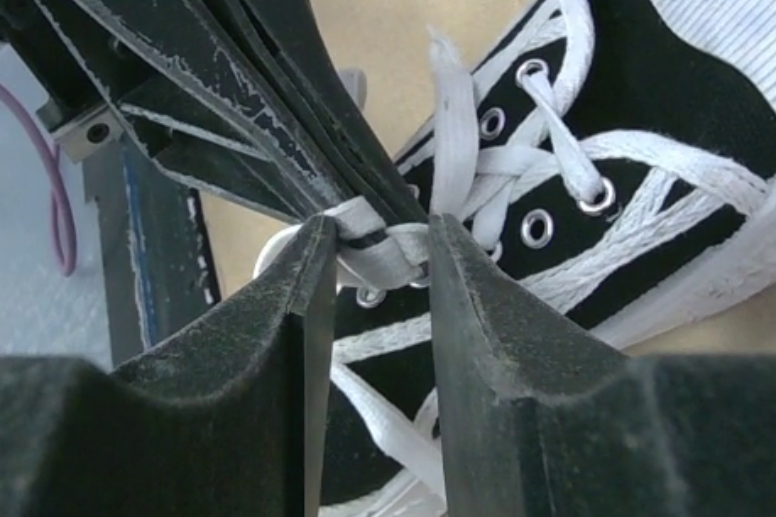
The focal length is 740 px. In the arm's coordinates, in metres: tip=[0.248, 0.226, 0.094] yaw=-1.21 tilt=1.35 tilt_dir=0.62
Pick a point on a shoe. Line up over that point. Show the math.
Shoe: at (715, 92)
Spot straight below the gripper: (381, 225)
Error right in the image ~ 0.052 m
Error up in the image ~ 0.024 m
Image right, in the arm's axes = (cos(yaw), sin(yaw)) = (cos(-1.21), sin(-1.21)) = (0.353, -0.936)
Image up, in the arm's axes = (-sin(yaw), cos(yaw)) = (0.936, 0.353)
Move = error right * image right + error up * image up = 0.052 * (0.353, -0.936) + 0.024 * (0.936, 0.353) = (0.041, -0.040) m
Target = tip + move = (0.248, 0.226) + (0.041, -0.040) = (0.289, 0.186) m
Length of the move = sqrt(0.041**2 + (-0.040)**2) = 0.057 m
Already lined up (within 0.02 m)? 0.057 >= 0.02, so no
